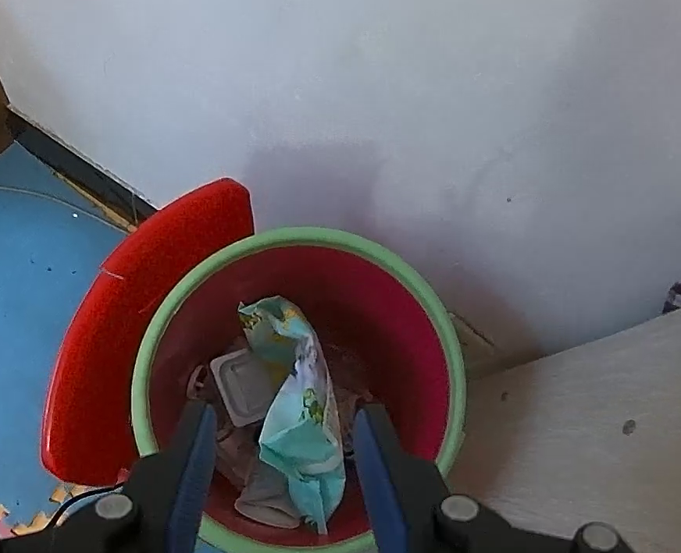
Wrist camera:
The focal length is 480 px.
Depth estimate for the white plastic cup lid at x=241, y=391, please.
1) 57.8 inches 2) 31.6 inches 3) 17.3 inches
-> 3
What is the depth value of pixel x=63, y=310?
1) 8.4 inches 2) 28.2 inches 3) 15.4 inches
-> 2
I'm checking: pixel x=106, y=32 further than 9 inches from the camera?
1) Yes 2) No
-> 1
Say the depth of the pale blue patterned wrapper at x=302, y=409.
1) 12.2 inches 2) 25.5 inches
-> 1
